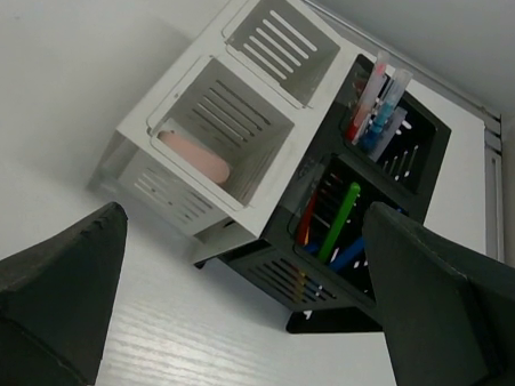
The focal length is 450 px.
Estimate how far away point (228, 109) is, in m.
0.34
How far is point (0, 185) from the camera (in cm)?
33.3
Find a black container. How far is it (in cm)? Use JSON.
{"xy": [327, 299], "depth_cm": 32.3}
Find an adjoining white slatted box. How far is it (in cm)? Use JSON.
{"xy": [250, 90], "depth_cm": 31.0}
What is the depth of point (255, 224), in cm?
27.3
